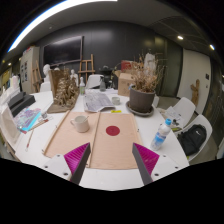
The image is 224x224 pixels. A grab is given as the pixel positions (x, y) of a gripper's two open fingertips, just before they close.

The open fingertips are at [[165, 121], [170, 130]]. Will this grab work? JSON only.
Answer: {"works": true}

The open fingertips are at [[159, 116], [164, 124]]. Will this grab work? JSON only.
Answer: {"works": false, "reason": "finger_hits_object"}

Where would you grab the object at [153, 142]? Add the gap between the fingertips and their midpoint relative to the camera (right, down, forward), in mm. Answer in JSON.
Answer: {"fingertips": [[160, 121], [172, 128]], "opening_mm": 69, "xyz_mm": [257, 64, 354]}

